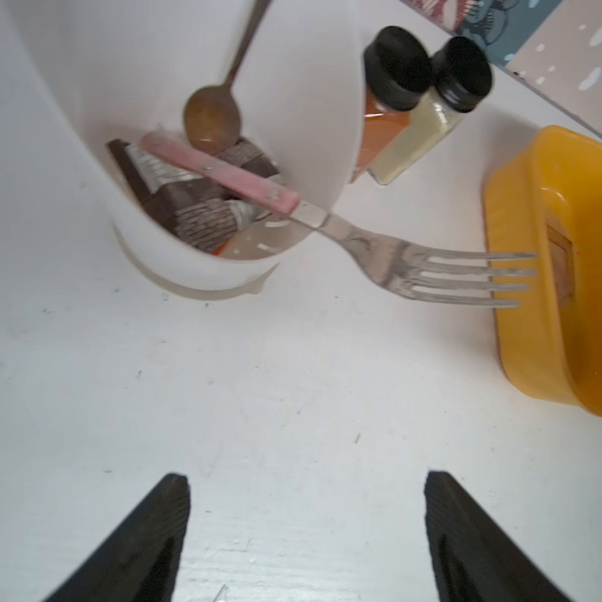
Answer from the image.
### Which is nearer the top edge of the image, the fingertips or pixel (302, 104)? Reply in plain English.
Pixel (302, 104) is nearer the top of the image than the fingertips.

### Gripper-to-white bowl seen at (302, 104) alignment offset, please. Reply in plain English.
The offset is 0.3 cm left and 9.1 cm up.

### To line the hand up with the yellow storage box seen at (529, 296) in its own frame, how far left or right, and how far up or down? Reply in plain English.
The alignment correction needed for the yellow storage box seen at (529, 296) in the tool frame is 18.8 cm right and 4.3 cm down.

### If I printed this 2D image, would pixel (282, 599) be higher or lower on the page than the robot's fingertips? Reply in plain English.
In the 2D image, pixel (282, 599) appears lower than the robot's fingertips.

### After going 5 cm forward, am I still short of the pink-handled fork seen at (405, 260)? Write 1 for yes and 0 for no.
1

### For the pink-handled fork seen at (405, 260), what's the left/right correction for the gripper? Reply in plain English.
4.1 cm right to line up with the pink-handled fork seen at (405, 260).

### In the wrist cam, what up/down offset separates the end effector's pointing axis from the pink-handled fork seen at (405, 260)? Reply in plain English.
Just 3.6 cm up.

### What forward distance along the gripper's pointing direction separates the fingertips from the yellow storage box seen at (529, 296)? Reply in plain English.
Estimated 19.3 cm.

